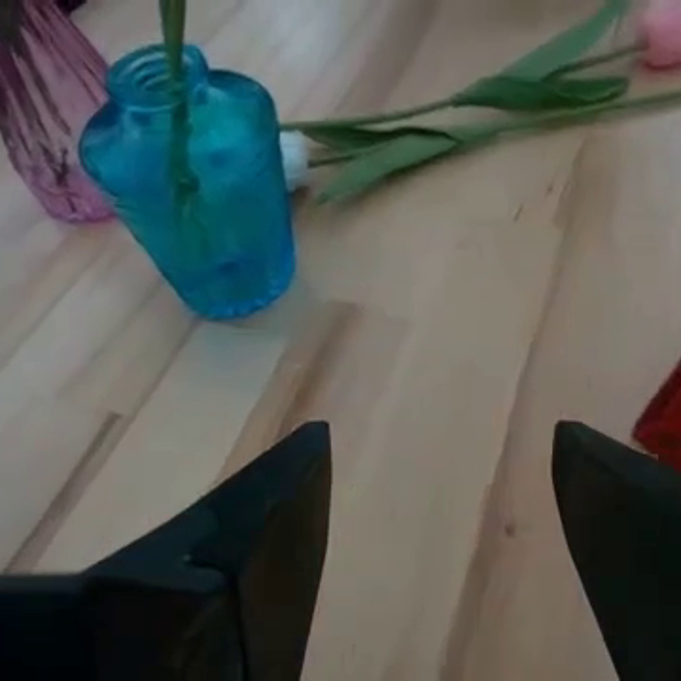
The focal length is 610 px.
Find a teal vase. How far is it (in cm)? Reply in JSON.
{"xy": [182, 161], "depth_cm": 21.7}
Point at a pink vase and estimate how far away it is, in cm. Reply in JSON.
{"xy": [38, 65], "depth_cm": 27.0}
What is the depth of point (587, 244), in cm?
27.4
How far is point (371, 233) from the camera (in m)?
0.291
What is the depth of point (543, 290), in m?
0.262
